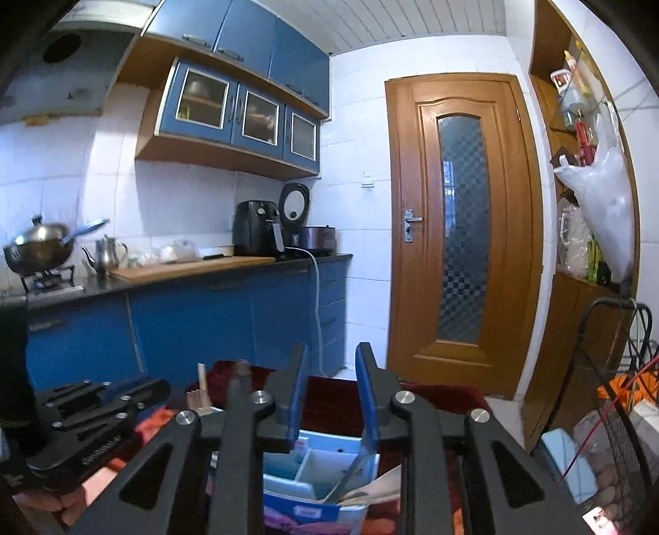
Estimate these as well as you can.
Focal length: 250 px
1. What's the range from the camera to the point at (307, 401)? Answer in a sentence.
The depth is 16.6 inches.
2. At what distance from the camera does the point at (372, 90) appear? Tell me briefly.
49.9 inches from the camera.
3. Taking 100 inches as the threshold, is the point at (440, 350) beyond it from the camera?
no
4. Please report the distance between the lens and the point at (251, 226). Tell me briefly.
Depth: 44.8 inches.
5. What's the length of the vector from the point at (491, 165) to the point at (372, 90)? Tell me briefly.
Approximately 35.1 inches.
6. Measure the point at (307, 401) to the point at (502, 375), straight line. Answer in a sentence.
It comes to 50.6 inches.
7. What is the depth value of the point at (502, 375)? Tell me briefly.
Roughly 44.7 inches from the viewpoint.
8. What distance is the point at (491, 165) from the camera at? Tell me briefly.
Roughly 40.2 inches from the viewpoint.
